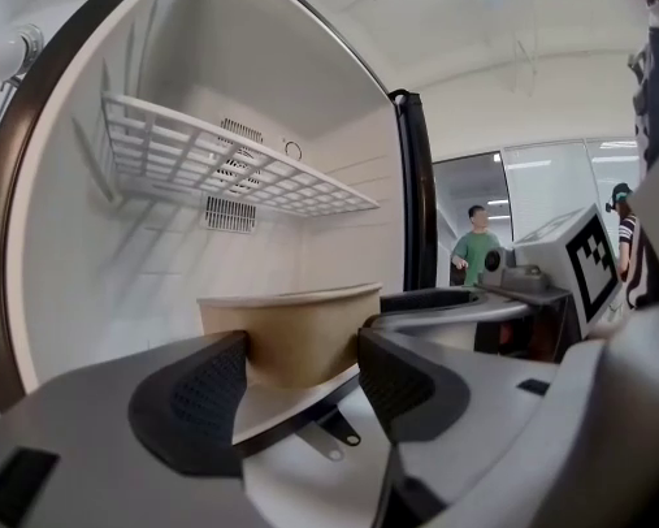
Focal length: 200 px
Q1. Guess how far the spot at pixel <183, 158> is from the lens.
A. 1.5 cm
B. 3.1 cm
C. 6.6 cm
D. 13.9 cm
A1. D

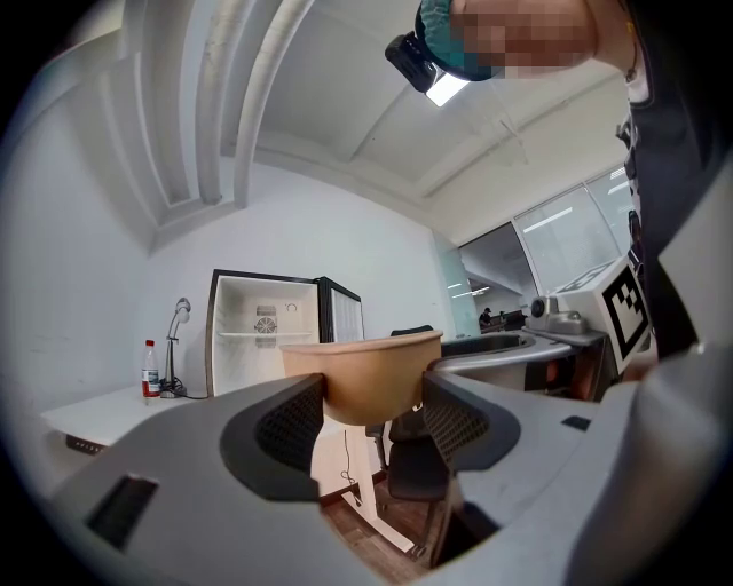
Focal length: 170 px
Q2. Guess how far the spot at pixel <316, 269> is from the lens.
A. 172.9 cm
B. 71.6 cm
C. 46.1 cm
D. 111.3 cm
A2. D

